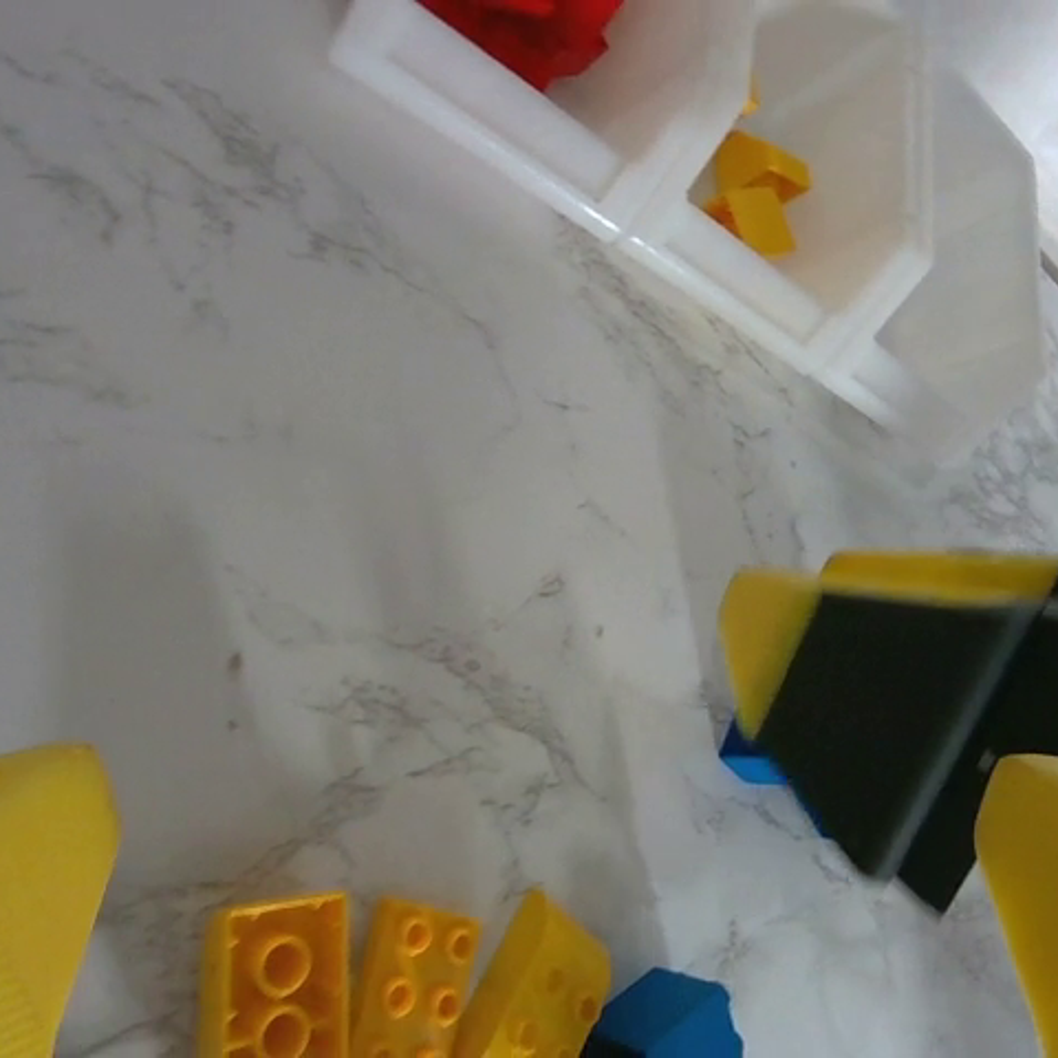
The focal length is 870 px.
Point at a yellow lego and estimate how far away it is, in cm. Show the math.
Pixel: (536, 1001)
Endpoints: (488, 969), (592, 1024)
Size in the image = sqrt((592 - 488)^2 + (1024 - 969)^2) = 118 px
Physical size ≈ 3.5 cm
Distance = focal length * physical size / size in the image = 870 * 3.5 / 118 = 25.8 cm
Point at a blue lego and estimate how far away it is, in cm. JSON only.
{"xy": [668, 1015], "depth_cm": 27.4}
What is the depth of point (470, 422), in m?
0.31
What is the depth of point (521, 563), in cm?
30.7
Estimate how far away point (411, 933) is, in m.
0.24
